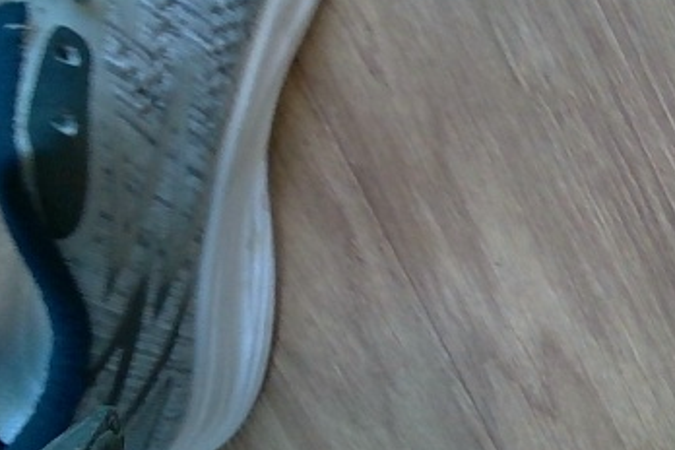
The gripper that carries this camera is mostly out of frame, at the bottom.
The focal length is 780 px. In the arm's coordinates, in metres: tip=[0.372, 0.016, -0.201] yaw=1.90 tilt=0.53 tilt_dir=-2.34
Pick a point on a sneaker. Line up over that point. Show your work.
Sneaker: at (16, 132)
Where the gripper would land: (520, 316)
Offset right in the image ≈ -0.075 m
Offset up in the image ≈ 0.041 m
Image right, in the arm's axes = (cos(yaw), sin(yaw)) = (cos(1.90), sin(1.90)) = (-0.323, 0.946)
Image up, in the arm's axes = (-sin(yaw), cos(yaw)) = (-0.946, -0.323)
Move = offset right × image right + offset up × image up = -0.075 × (-0.323, 0.946) + 0.041 × (-0.946, -0.323) = (-0.015, -0.084) m
New position = tip + move = (0.372, 0.016) + (-0.015, -0.084) = (0.357, -0.068) m
Length of the move = √((-0.015)² + (-0.084)²) = 0.085 m
Lined up already (within 0.02 m)? 0.085 ≥ 0.02, so no
